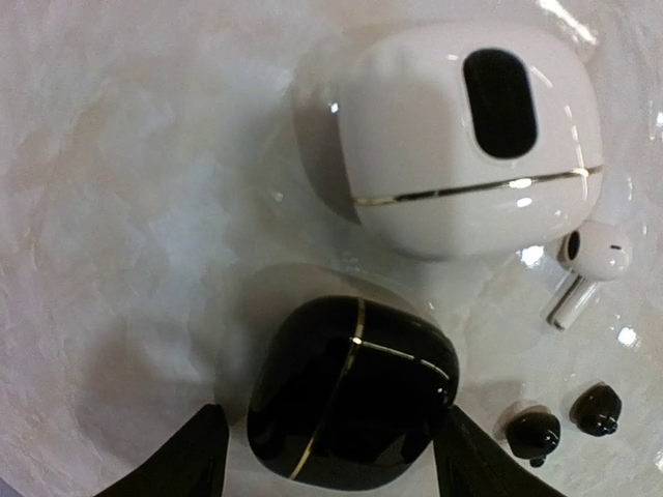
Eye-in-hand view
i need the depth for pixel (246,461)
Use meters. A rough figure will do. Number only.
0.10

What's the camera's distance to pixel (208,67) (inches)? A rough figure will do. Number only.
3

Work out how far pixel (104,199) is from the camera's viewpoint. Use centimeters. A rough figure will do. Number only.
8

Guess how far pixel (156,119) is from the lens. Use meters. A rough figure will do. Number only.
0.07

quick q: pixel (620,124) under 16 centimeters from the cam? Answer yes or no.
Yes

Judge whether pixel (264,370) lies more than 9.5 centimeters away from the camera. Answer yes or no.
No

